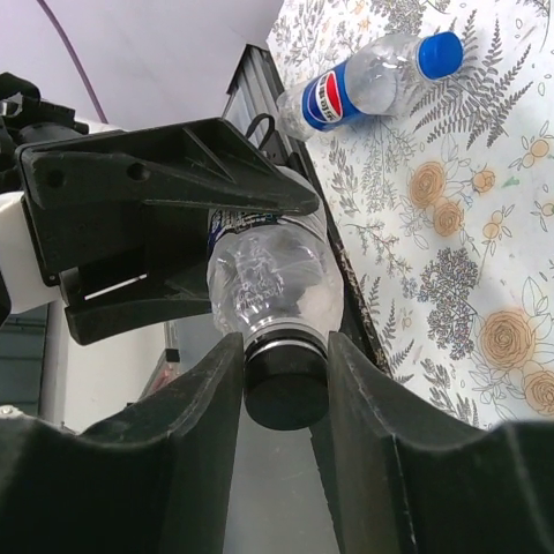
Which of the black cap at column 285, row 386 or the blue cap at column 442, row 51 does not have the other one to its right, from the camera's view?
=> The blue cap.
If the black cap at column 285, row 386 tows the blue cap at column 442, row 51 behind it, which way is the pair heading in the image, right or left?
=> Left.
Suppose you tipped the photo onto its side so its top edge faced right. Which of the black cap at column 285, row 386 or the blue cap at column 442, row 51 would sit nearer the right edge?
=> The blue cap.
